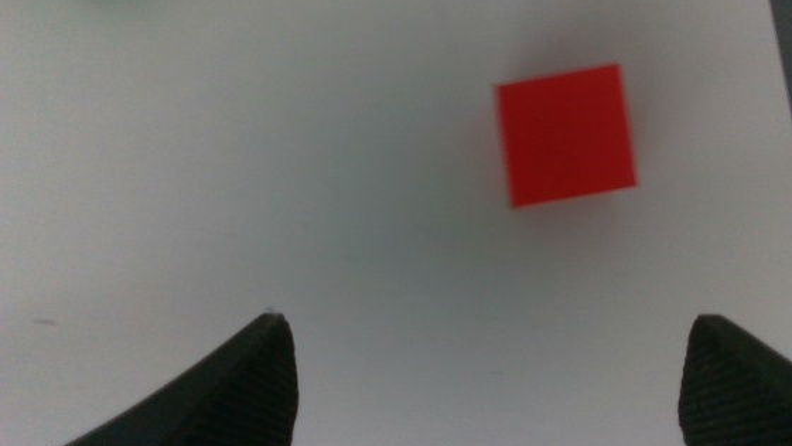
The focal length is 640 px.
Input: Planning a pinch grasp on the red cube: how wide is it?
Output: roughly 0.047 m
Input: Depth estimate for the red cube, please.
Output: roughly 0.242 m
